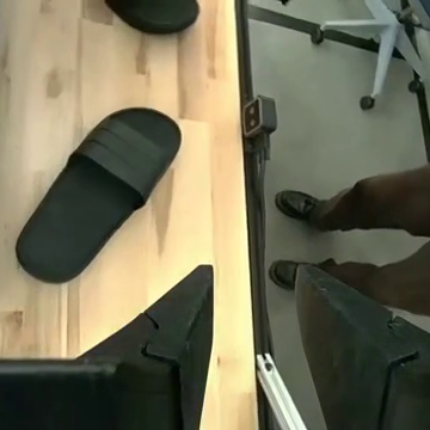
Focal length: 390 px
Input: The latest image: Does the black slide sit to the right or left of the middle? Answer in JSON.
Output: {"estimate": "left"}
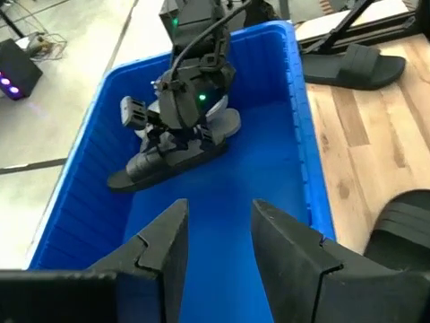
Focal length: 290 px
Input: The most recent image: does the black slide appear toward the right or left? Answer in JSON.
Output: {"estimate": "right"}
